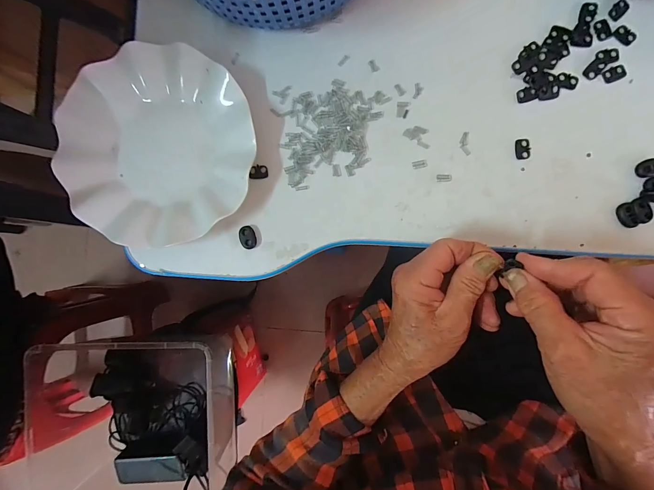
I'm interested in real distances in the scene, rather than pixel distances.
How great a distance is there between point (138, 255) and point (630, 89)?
47.2 cm

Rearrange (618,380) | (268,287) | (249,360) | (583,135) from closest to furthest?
(618,380) → (583,135) → (249,360) → (268,287)

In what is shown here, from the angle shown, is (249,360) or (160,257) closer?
(160,257)

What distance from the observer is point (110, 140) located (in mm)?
315

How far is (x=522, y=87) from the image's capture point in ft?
0.93

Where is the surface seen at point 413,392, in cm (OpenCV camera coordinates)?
(9.7, 16.4, 34.9)

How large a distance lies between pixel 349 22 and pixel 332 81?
0.06 meters

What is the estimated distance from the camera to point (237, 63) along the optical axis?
31.2 cm

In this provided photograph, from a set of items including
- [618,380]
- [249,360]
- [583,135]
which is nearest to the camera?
[618,380]

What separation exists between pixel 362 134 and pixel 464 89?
100 mm

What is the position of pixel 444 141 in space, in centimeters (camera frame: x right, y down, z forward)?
(10.7, -9.4, 28.8)

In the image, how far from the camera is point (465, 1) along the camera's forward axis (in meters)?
0.29

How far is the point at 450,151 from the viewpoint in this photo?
11.30 inches

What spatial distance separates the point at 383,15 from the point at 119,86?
0.26 meters

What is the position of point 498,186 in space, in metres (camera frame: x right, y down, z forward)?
(0.153, -0.052, 0.282)

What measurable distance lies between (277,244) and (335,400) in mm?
150

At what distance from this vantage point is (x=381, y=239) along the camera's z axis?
11.58 inches

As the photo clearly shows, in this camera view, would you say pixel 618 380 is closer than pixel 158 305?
Yes

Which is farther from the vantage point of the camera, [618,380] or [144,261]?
[144,261]

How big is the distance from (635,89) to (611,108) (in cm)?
2.5

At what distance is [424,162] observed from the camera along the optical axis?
28.9cm

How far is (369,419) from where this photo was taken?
28.4cm

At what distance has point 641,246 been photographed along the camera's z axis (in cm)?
26.7
